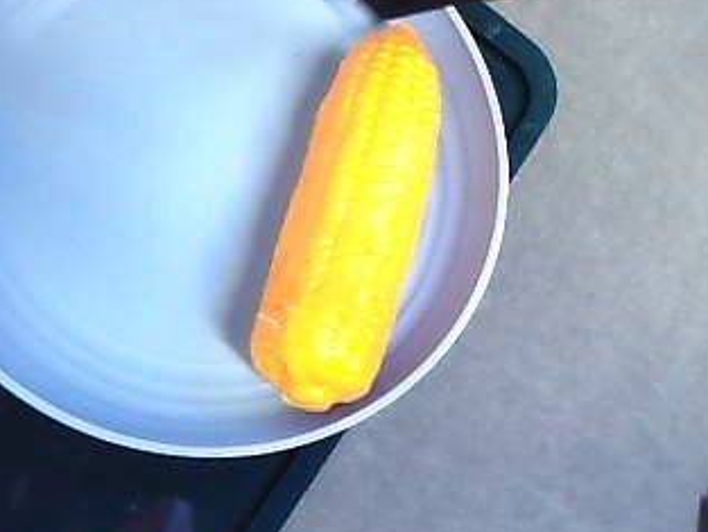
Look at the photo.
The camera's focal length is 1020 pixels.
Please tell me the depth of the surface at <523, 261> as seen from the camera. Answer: around 0.396 m
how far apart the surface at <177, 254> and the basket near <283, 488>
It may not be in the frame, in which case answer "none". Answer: none
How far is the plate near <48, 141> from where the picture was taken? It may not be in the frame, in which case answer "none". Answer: around 0.362 m
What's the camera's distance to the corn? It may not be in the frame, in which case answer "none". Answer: around 0.337 m
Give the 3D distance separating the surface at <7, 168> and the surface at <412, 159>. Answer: around 0.135 m
